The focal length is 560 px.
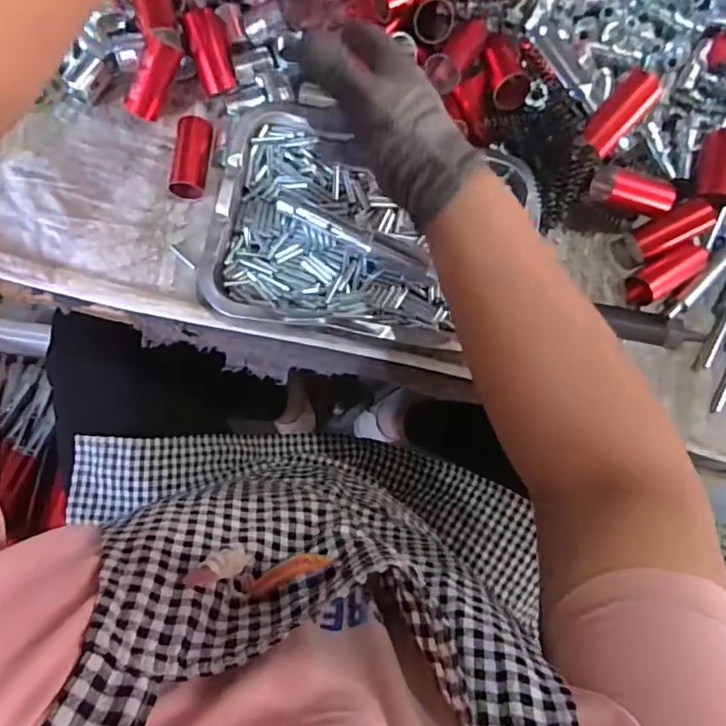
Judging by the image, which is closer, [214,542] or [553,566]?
[214,542]

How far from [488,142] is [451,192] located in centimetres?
19.4

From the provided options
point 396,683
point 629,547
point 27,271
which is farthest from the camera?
point 27,271

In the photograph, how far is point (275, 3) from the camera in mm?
482

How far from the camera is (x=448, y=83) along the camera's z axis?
451 millimetres

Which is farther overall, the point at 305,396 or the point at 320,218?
the point at 305,396

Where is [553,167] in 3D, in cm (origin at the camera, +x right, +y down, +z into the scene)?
(15.9, -16.3, 48.9)

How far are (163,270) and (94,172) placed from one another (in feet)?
0.358

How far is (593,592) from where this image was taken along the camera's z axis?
27.9cm

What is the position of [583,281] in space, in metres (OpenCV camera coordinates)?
(0.192, -0.070, 0.507)

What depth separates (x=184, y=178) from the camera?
1.509 feet

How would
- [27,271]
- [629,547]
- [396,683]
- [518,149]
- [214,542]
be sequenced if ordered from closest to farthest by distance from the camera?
1. [396,683]
2. [214,542]
3. [629,547]
4. [27,271]
5. [518,149]

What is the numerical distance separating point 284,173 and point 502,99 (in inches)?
7.34

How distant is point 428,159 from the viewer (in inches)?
13.17

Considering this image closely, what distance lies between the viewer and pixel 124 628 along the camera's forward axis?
8.06 inches

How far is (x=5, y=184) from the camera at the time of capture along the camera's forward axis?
1.518 ft

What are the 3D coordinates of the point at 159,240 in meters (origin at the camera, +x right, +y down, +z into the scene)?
(-0.171, -0.102, 0.466)

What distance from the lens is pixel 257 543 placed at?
289 mm

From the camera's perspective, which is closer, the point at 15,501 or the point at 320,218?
the point at 320,218

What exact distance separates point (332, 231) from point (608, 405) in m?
0.248

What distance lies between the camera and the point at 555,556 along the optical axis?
34.0cm

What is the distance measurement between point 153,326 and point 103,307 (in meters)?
0.043

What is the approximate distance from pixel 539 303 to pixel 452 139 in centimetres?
11.0
